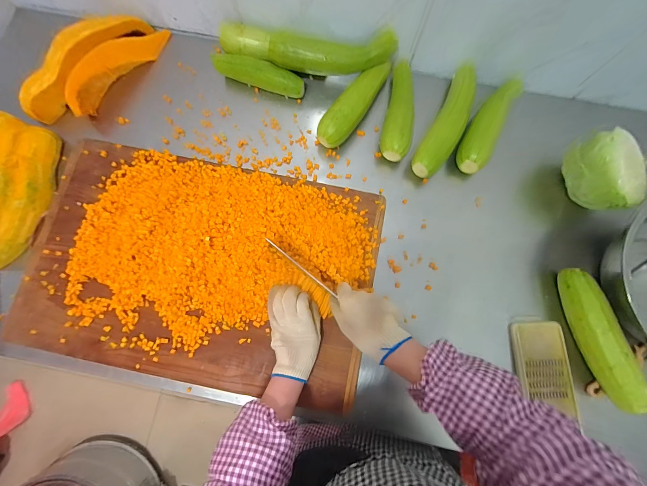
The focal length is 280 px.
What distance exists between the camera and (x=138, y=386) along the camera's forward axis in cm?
131.0

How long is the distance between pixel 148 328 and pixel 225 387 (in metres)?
0.191

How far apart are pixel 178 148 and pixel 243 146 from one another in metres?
0.154

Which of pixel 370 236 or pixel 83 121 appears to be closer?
pixel 370 236

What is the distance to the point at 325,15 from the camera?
1.917 feet

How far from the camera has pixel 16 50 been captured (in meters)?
0.741

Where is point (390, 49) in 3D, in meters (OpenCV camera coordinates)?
(0.141, -0.408, 0.585)

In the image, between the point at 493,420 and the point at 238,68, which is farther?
the point at 238,68

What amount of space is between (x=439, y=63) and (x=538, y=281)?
0.556 m

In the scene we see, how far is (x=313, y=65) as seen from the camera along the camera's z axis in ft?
1.997

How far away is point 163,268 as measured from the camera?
525 millimetres

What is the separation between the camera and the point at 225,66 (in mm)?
631

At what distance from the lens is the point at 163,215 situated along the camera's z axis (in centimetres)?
55.2

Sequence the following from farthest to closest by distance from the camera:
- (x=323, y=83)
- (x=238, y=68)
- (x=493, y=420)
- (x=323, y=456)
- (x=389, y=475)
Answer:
(x=323, y=83)
(x=238, y=68)
(x=323, y=456)
(x=389, y=475)
(x=493, y=420)

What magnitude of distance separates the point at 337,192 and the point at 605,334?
1.878 ft

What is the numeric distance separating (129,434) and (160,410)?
0.149 metres

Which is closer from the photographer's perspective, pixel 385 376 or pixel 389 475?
pixel 389 475

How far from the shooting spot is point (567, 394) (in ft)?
1.754

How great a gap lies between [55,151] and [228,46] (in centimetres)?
45.8

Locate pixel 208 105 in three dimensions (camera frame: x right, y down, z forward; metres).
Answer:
(-0.275, -0.328, 0.662)

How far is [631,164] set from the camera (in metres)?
0.539

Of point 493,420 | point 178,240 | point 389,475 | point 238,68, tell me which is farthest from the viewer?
point 238,68

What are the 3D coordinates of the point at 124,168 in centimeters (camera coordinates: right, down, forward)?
(-42.8, -15.9, 59.6)
